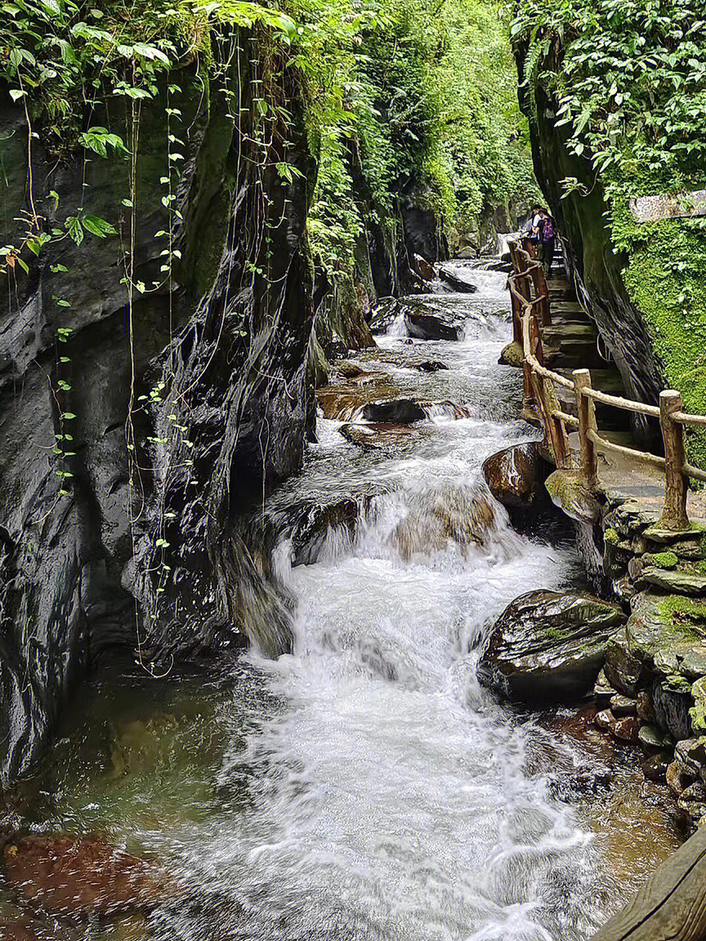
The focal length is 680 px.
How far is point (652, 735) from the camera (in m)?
5.141
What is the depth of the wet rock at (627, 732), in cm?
546.1
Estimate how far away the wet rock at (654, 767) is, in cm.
502.3
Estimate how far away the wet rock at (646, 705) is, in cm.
535.5
